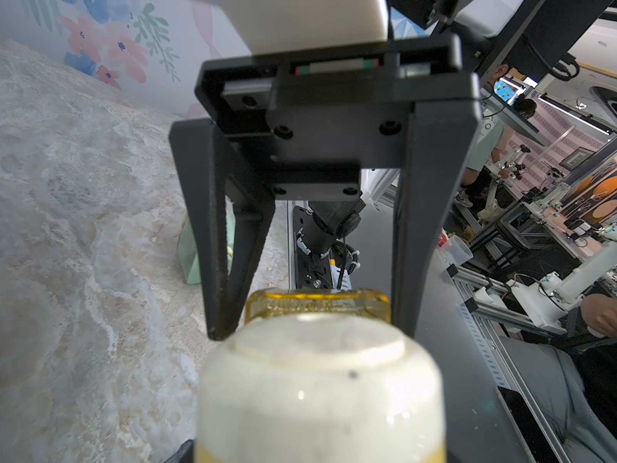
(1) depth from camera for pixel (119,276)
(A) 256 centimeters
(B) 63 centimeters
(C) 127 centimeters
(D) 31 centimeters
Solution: (D)
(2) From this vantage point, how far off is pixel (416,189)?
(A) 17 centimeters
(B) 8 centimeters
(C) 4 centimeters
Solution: (B)
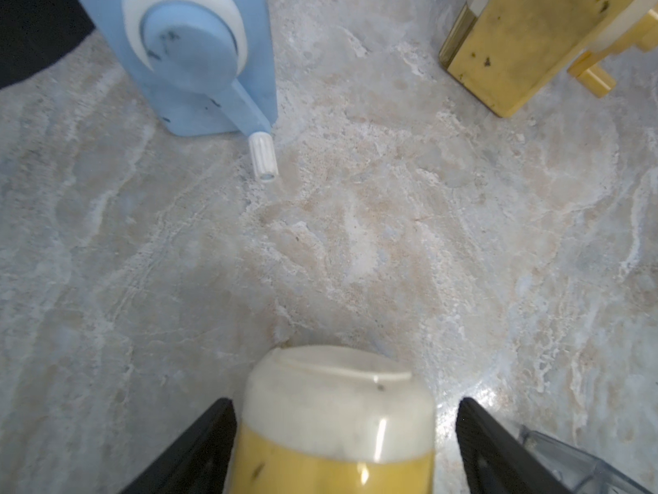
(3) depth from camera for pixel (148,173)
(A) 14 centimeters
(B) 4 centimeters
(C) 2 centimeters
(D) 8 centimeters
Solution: (A)
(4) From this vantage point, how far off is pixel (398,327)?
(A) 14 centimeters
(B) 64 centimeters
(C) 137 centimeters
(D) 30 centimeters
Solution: (A)
